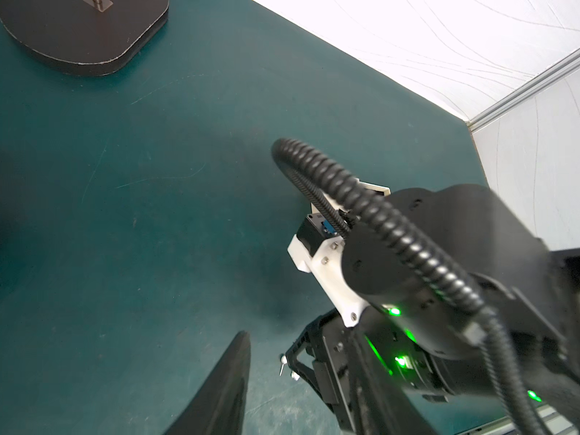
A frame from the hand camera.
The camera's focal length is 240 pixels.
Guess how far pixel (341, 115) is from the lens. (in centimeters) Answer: 46.6 centimeters
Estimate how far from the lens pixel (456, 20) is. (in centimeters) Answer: 51.7 centimeters
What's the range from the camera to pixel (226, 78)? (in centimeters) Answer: 37.6 centimeters
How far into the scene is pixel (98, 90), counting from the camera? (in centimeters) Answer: 29.3 centimeters
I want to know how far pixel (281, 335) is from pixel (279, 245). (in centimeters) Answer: 10.3 centimeters
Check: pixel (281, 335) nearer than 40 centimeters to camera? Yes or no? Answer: yes
